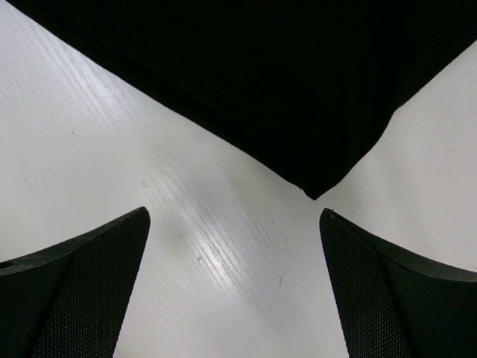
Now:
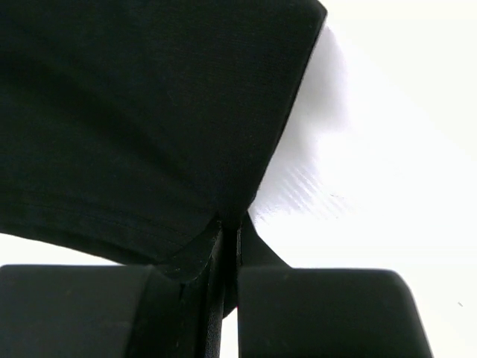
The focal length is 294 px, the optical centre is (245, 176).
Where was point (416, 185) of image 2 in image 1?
out of view
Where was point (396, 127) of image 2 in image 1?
out of view
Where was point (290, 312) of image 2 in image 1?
on the gripper
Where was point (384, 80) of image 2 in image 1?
out of view
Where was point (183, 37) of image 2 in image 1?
out of view
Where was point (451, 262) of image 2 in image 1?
out of view
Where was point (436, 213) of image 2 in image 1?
out of view
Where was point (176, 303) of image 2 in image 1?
on the gripper
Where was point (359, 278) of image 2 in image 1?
on the gripper
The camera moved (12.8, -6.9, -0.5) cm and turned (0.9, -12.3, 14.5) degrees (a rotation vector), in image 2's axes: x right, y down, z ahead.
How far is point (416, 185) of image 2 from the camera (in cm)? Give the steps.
Same point in image 1: out of view, so can't triangulate
Depth by eye ~ 16.8 cm
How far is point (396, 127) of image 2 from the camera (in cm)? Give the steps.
Same point in image 1: out of view, so can't triangulate
Depth by eye ~ 15.7 cm
